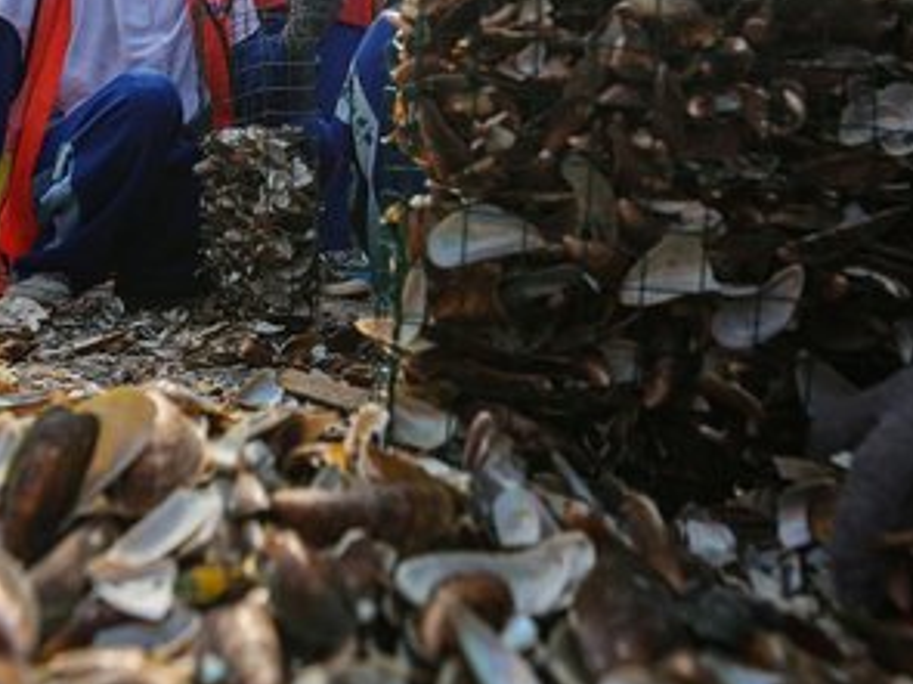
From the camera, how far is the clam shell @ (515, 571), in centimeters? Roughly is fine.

70 centimeters.

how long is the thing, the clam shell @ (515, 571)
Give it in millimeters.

79 millimeters.

